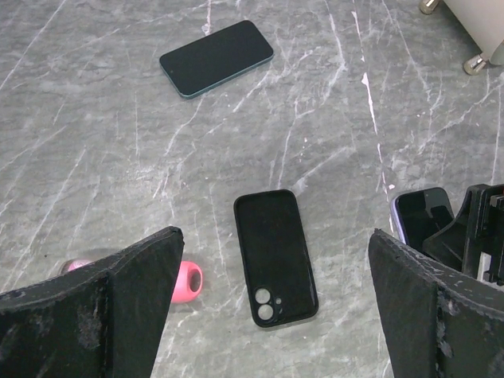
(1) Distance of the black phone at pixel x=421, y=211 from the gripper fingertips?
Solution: Distance is 33.0 centimetres.
